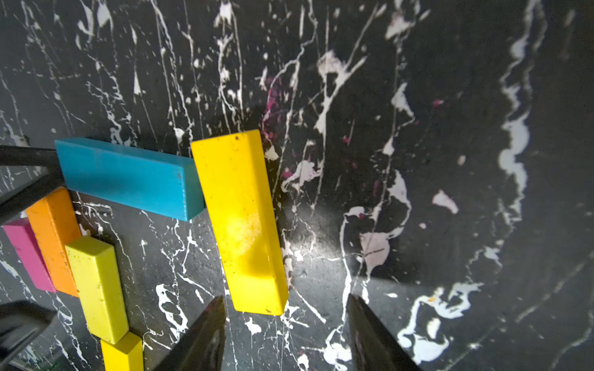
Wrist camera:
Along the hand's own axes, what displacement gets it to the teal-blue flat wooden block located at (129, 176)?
8.6 centimetres left; 4.3 centimetres up; 3.9 centimetres forward
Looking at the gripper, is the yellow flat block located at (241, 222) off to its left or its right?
left
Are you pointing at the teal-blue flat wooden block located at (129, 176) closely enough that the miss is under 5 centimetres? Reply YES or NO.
NO
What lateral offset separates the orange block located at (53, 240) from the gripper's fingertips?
17.7 centimetres left
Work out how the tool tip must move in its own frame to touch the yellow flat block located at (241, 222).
2.3 centimetres left; 3.1 centimetres up; 1.8 centimetres forward
